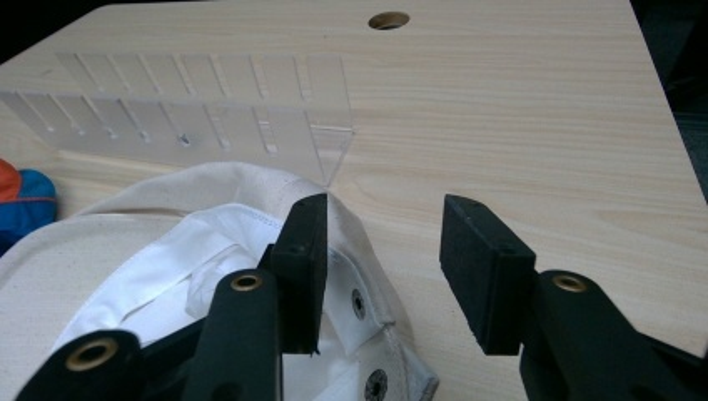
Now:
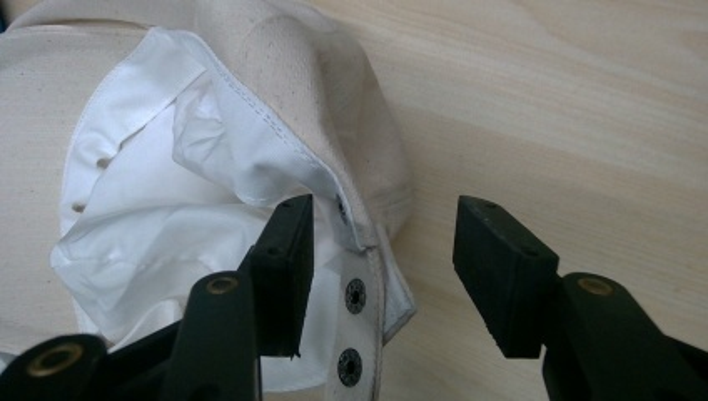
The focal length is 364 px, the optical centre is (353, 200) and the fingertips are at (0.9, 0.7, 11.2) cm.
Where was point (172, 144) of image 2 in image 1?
[185, 303]
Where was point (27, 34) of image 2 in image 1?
[84, 219]
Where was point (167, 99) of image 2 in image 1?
[183, 275]
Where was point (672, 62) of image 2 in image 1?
[599, 230]
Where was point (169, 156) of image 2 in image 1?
[179, 315]
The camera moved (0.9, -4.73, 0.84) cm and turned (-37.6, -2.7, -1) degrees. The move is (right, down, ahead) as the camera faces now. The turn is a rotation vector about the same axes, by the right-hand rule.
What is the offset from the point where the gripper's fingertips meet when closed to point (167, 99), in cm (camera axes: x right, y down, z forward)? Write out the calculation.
Match in image 1: (183, 275)
Lens distortion: small
With the camera's turn undone = (183, 275) rotated by (37.6, 2.7, 1) degrees = (190, 21)
Shift in y = 21 - 99 = -78 px
Pixels from centre = 21 - 200 = -179 px
Depth = (focal length · move down - pixels from centre · move ahead) / shift = (364 · (-4.73) - (-179) · 0.84) / (-78) = (-1721.72 - (-150.36)) / (-78) = -1571.36 / (-78) = 20.1 cm
Right of the camera = (x - centre x) · depth / focal length = (167 - 353) · 20.1 / 364 = -10.3 cm
Down from the camera = (y - centre y) · depth / focal length = (99 - 200) · 20.1 / 364 = -5.6 cm
Offset = (right, down, depth) - fingertips = (-10.3, -5.6, 20.1) - (0.9, 0.7, 11.2) = (-11.2, -6.3, 8.9) cm
Between the fingers? no
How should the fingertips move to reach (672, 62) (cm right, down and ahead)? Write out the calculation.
Match in image 1: (599, 230)
Lens distortion: small
With the camera's turn undone = (599, 230) rotated by (37.6, 2.7, 1) degrees = (676, -33)
Shift in y = -33 - 62 = -95 px
Pixels from centre = -33 - 200 = -233 px
Depth = (focal length · move down - pixels from centre · move ahead) / shift = (364 · (-4.73) - (-233) · 0.84) / (-95) = (-1721.72 - (-195.72)) / (-95) = -1526 / (-95) = 16.1 cm
Right of the camera = (x - centre x) · depth / focal length = (672 - 353) · 16.1 / 364 = 14.1 cm
Down from the camera = (y - centre y) · depth / focal length = (62 - 200) · 16.1 / 364 = -6.1 cm
Offset = (right, down, depth) - fingertips = (14.1, -6.1, 16.1) - (0.9, 0.7, 11.2) = (13.2, -6.8, 4.9) cm
Between the fingers? no
